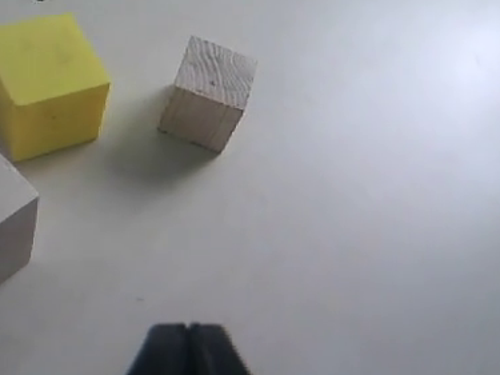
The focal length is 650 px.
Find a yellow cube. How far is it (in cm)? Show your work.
Location: (43, 75)
Opposite edges: (25, 21), (62, 148)
Span in the image = sqrt((62 - 25)**2 + (148 - 21)**2) = 132 px
Physical span ~ 8.1 cm
Distance from the camera = focal length * physical span / span in the image = 650 * 8.1 / 132 = 39.9 cm
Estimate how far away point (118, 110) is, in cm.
46.2
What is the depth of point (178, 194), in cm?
44.0
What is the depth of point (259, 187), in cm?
46.0
